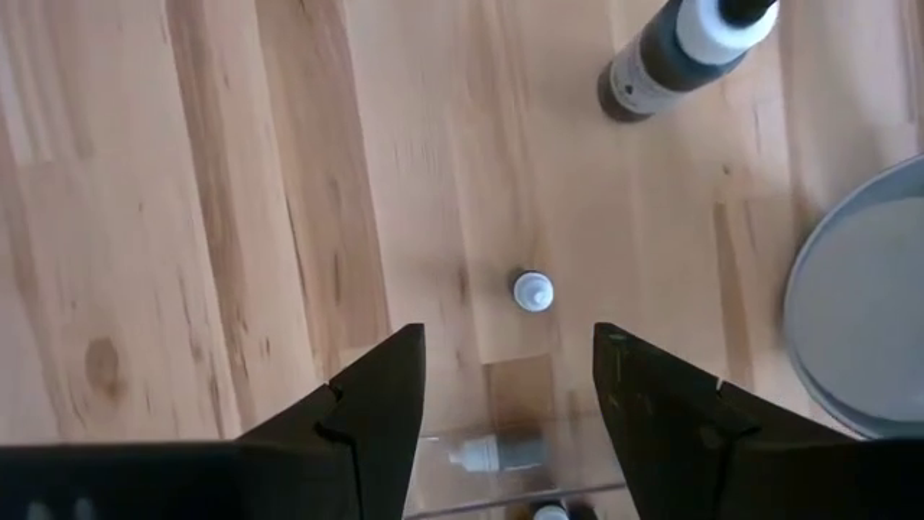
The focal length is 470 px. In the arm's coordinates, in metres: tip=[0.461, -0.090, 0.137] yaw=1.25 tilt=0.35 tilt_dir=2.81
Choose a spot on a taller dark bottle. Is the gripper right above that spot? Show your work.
Taller dark bottle: at (679, 52)
Where the gripper would land: (487, 294)
Error right in the picture ≈ 0.064 m
Error up in the picture ≈ 0.093 m
Picture right, in the arm's axes = (cos(yaw), sin(yaw)) = (cos(1.25), sin(1.25)) = (0.315, 0.949)
Picture up, in the arm's axes = (-sin(yaw), cos(yaw)) = (-0.949, 0.315)
Move = error right * picture right + error up * picture up = 0.064 * (0.315, 0.949) + 0.093 * (-0.949, 0.315) = (-0.068, 0.090) m
Target = tip + move = (0.461, -0.090) + (-0.068, 0.090) = (0.393, 0.000) m
Length of the move = sqrt((-0.068)^2 + 0.090^2) = 0.113 m
Lined up (within 0.02 m)? 0.113 >= 0.02, so no
